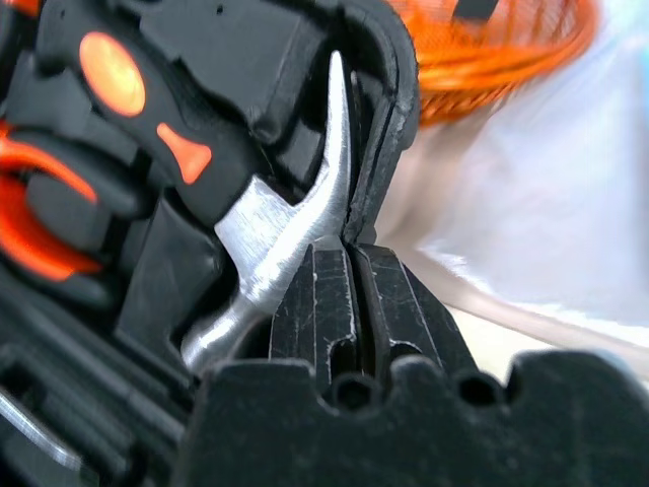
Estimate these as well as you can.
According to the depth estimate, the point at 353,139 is 121 mm from the camera.
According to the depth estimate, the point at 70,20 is 140 mm from the camera.
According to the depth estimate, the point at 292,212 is 124 mm from the camera.
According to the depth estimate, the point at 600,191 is 216 mm from the camera.
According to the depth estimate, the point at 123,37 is 134 mm from the camera.
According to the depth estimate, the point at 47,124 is 165 mm from the camera.
